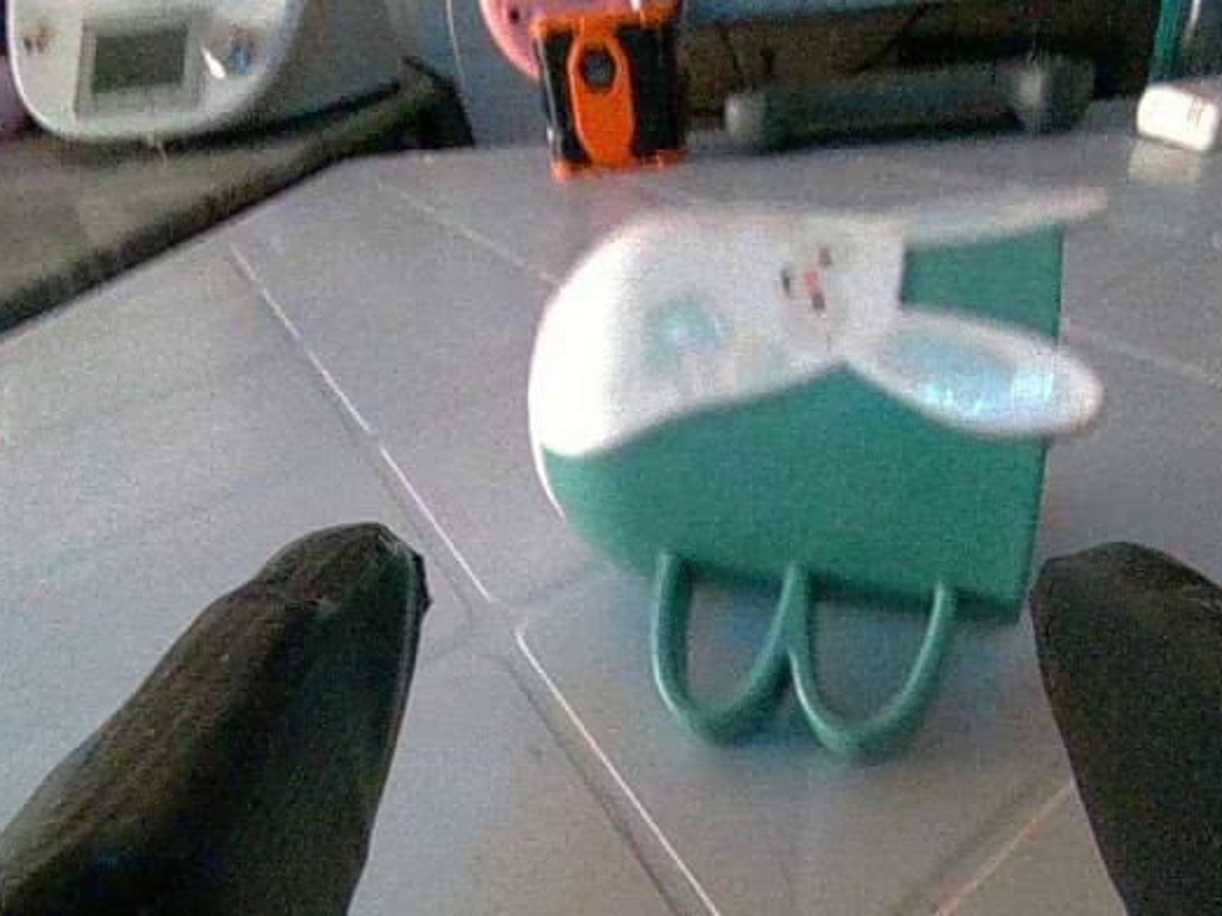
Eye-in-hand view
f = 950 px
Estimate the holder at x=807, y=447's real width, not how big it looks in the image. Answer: 95 millimetres
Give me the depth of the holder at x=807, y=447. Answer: 169 millimetres
